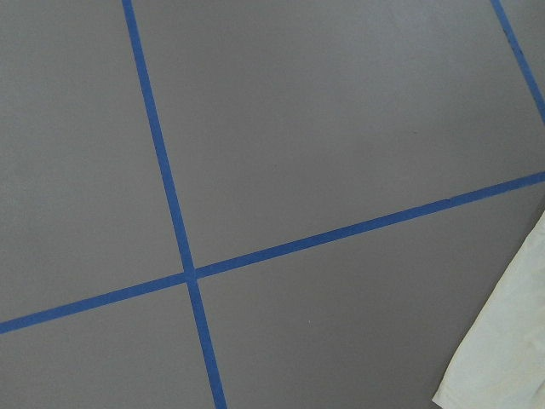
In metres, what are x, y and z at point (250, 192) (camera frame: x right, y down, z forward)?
(-0.022, -0.014, 0.396)

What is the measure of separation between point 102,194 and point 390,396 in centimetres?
33.3

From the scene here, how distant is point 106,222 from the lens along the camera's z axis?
38.6 cm

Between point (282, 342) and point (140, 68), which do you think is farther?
point (140, 68)

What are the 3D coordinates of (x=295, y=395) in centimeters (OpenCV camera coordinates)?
(2.1, 17.1, 35.9)

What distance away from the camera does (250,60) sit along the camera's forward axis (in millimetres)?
424

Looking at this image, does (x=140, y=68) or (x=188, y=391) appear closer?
(x=188, y=391)

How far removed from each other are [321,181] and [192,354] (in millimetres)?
205

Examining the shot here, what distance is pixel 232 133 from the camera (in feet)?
1.337

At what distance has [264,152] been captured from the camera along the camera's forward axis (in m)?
0.404

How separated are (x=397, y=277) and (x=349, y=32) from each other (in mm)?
266

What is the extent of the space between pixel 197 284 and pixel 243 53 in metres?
0.247

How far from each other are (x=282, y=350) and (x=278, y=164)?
180 millimetres

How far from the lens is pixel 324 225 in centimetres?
39.1

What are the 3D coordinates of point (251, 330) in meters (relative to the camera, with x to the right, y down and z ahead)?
(-0.020, 0.115, 0.370)

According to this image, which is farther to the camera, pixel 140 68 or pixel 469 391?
pixel 140 68

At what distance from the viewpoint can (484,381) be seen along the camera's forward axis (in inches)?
14.29

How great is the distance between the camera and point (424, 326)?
375 mm

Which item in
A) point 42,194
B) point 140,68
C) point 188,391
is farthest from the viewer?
point 140,68

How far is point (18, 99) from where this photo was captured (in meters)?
0.409

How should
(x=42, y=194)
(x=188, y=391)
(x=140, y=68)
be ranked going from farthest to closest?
(x=140, y=68) → (x=42, y=194) → (x=188, y=391)

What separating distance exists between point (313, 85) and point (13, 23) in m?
0.332

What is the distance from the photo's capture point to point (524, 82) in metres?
0.428
